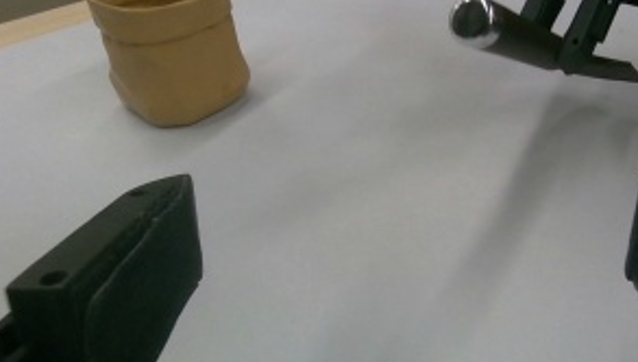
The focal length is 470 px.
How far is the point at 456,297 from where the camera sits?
0.681ft

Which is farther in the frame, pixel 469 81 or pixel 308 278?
pixel 469 81

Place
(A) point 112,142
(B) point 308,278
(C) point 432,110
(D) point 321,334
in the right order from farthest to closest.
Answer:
(C) point 432,110, (A) point 112,142, (B) point 308,278, (D) point 321,334

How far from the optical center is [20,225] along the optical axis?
24.4cm

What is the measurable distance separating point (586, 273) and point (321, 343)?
0.130 metres

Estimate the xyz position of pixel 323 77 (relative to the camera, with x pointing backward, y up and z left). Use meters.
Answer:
(-0.356, 0.078, -0.004)

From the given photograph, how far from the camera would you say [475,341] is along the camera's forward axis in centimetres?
19.1

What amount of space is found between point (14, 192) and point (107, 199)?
0.049 m

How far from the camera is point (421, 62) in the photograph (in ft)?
1.233

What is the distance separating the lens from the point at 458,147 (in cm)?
29.2

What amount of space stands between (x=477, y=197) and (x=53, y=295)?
0.230 m

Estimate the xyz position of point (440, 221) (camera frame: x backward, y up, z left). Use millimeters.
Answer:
(-243, -21, -64)

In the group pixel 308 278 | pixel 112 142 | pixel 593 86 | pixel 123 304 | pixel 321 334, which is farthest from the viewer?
pixel 593 86

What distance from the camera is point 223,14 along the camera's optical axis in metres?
0.285

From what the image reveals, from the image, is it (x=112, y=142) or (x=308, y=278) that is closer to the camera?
(x=308, y=278)

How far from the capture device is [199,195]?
25.9cm

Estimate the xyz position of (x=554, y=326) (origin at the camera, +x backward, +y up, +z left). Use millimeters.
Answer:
(-195, -62, -101)

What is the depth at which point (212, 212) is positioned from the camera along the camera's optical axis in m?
0.249

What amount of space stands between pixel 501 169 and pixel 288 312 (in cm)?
15.5

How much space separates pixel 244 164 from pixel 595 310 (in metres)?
0.194

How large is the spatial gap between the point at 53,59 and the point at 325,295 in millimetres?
293

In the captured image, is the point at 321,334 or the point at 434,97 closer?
the point at 321,334

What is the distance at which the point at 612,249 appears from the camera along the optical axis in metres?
0.227
